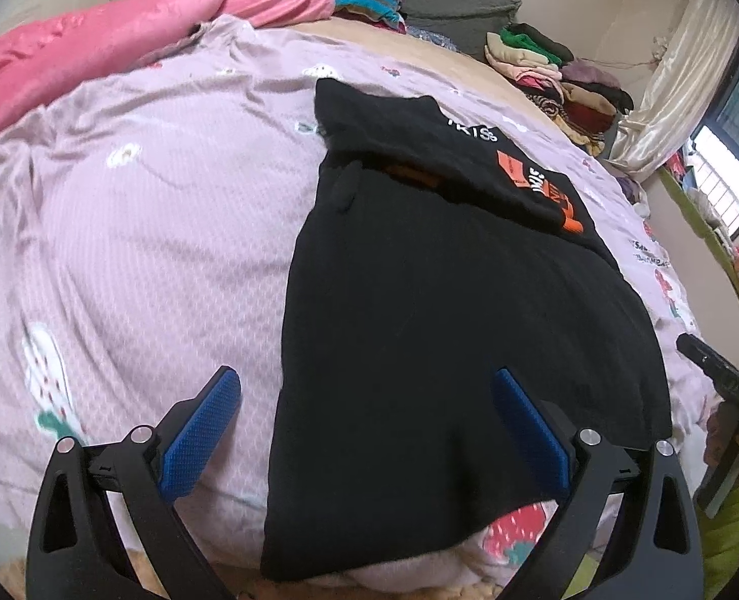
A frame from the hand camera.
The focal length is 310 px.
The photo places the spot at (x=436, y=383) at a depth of 149 millimetres.
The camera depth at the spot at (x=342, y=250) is 169 millimetres.
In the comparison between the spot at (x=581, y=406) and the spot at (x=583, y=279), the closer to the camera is the spot at (x=581, y=406).
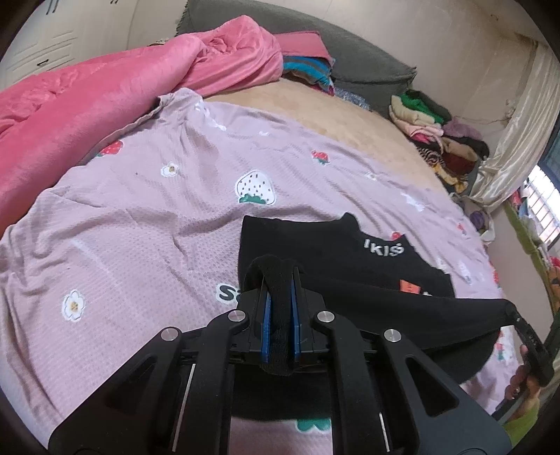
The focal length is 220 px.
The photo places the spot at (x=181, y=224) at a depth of 215 millimetres.
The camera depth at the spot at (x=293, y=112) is 725 millimetres.
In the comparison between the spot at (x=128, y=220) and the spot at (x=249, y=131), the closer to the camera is the spot at (x=128, y=220).
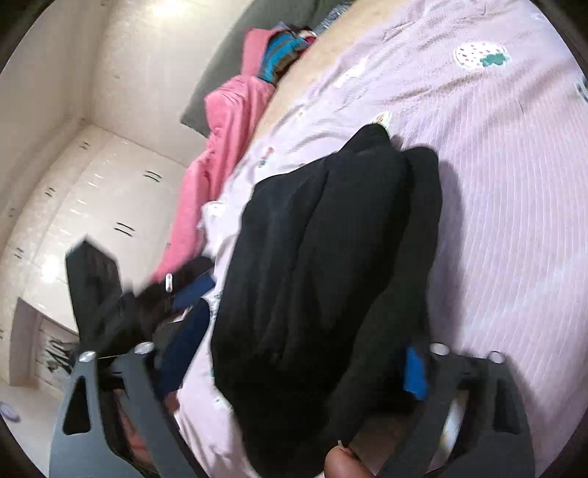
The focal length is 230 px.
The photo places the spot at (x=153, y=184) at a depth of 2300 millimetres.
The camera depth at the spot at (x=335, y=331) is 108 millimetres.
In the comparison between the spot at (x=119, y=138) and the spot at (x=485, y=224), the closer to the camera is the spot at (x=485, y=224).
